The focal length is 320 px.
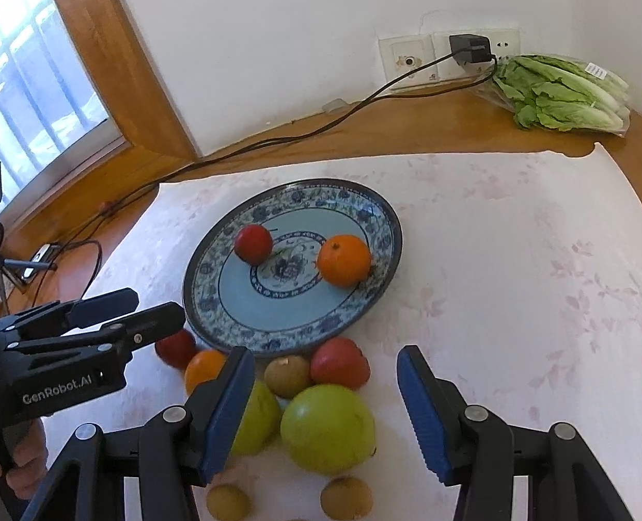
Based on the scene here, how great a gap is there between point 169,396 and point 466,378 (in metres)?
0.199

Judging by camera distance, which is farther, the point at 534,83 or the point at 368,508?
the point at 534,83

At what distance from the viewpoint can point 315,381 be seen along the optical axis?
16.3 cm

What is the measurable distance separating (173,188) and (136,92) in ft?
0.560

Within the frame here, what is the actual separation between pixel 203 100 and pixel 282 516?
517 mm

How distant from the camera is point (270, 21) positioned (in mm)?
362

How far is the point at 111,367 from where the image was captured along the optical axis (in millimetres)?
106

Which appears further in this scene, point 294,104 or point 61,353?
point 294,104

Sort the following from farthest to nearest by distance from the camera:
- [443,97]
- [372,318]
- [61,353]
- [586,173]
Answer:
[443,97]
[586,173]
[372,318]
[61,353]

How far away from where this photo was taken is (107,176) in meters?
0.457

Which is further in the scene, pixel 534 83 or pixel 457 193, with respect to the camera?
pixel 534 83

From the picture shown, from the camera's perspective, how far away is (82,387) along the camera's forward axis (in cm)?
9.5

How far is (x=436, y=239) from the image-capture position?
0.749 ft

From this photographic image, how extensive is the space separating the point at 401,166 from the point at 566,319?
0.706 feet

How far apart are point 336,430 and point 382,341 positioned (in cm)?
7.5

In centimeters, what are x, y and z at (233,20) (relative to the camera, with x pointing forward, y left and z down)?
(35.1, 12.7, -34.7)

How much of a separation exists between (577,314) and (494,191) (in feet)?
0.437

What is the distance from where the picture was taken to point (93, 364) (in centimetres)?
10.0

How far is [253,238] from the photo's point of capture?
0.790ft

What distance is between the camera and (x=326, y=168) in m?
0.344

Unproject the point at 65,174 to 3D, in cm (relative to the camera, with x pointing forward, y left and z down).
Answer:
(52.4, 57.4, -19.8)

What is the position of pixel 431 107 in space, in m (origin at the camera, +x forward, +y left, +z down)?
(0.392, -0.153, -0.216)

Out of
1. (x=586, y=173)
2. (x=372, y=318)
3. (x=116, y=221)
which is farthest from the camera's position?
(x=116, y=221)
